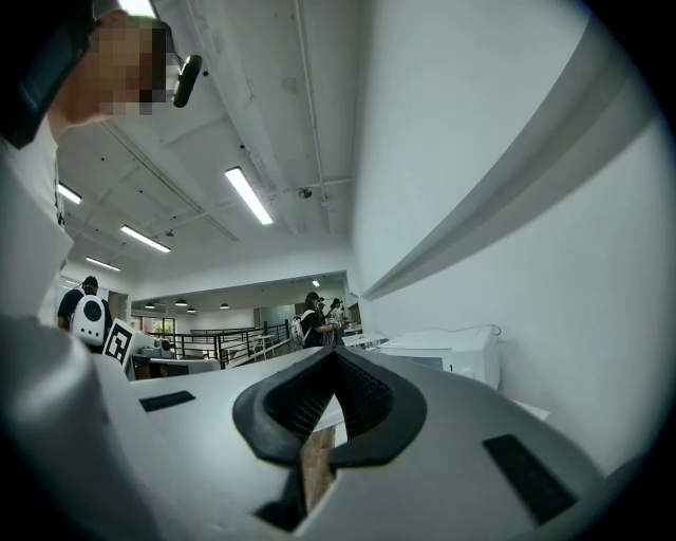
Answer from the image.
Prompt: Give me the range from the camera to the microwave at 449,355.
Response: 1.3 ft

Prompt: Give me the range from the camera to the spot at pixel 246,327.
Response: 14.4 ft

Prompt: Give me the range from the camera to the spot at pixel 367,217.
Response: 6.1 ft

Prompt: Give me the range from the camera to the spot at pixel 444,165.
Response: 1.6 ft

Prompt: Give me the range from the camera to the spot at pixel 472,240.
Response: 2.0 ft

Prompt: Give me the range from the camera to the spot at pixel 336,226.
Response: 12.1 ft

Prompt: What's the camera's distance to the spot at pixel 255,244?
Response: 12.6 ft

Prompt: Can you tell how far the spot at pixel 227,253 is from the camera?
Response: 12.3 ft

